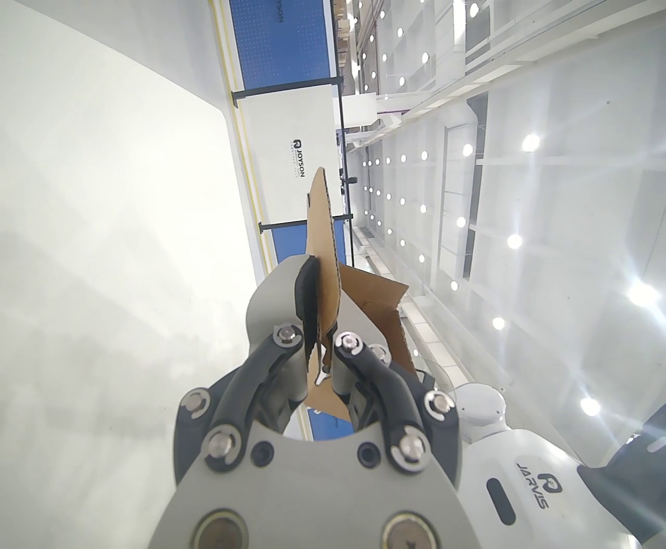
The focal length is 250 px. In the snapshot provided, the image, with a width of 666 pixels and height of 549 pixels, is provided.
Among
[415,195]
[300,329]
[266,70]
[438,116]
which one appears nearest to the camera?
[300,329]

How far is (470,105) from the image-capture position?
4.648 metres

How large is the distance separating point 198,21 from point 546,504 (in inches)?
125.06

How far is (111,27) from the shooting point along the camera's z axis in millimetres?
947

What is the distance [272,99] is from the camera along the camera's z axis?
2.652m

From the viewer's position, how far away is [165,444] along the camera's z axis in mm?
275

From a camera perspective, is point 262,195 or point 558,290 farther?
point 558,290

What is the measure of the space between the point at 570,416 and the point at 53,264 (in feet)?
18.983

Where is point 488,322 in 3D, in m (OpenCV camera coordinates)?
(3.636, 0.923, 5.213)

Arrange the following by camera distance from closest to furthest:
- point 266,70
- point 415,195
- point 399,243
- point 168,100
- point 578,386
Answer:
point 168,100 < point 266,70 < point 578,386 < point 415,195 < point 399,243

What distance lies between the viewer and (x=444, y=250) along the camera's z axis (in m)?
6.235

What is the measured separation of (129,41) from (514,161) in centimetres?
534.9

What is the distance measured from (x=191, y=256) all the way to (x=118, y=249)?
140 millimetres

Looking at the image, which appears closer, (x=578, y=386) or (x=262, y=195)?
(x=262, y=195)

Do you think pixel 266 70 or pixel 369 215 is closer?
pixel 266 70

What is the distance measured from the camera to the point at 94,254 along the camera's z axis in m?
0.208

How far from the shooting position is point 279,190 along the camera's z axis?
3.033 metres

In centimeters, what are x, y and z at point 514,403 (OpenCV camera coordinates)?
(373.0, 235.8, 450.3)

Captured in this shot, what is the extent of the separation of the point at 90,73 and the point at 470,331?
6747 mm

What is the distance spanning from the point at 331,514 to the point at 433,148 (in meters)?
7.147

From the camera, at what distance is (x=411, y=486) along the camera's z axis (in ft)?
0.165

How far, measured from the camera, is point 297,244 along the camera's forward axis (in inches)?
129.03

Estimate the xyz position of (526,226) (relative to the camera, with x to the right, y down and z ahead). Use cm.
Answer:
(365.1, -92.9, 419.6)
